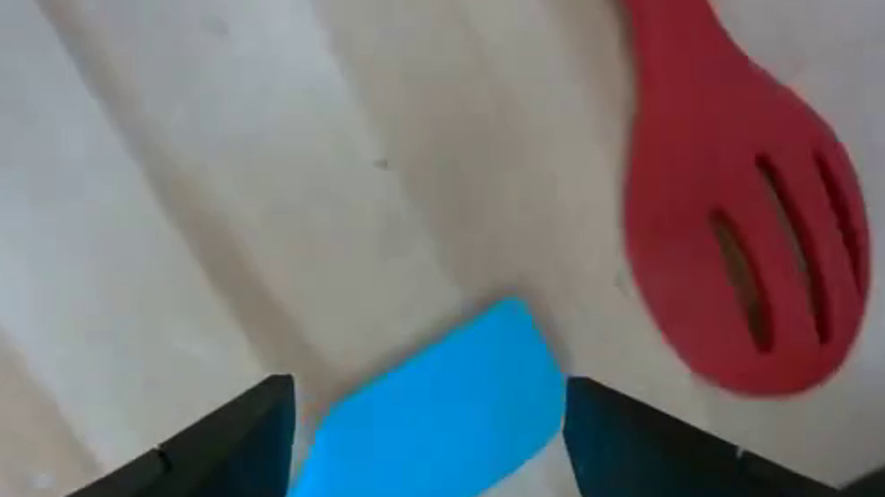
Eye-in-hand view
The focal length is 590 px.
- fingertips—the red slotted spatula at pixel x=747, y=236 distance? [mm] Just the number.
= 78
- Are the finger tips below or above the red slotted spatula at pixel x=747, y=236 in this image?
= below
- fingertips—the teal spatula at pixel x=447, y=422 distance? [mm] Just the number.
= 26
